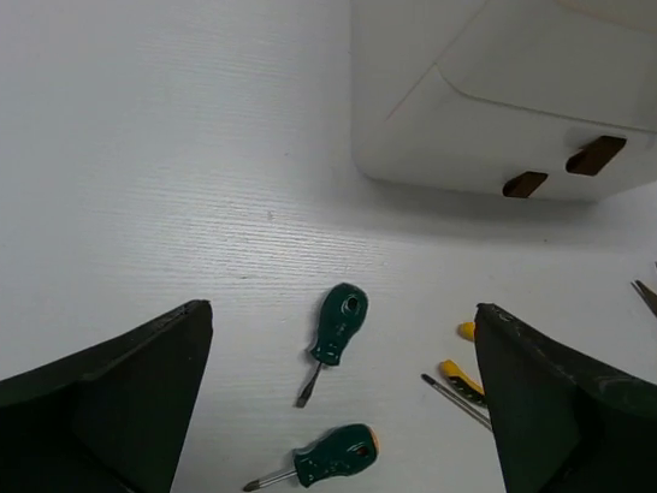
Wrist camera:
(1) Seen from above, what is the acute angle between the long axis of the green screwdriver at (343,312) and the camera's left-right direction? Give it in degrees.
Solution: 62°.
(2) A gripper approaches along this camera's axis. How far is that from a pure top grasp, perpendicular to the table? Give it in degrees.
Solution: 17°.
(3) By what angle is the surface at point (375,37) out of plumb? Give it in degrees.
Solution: 1°.
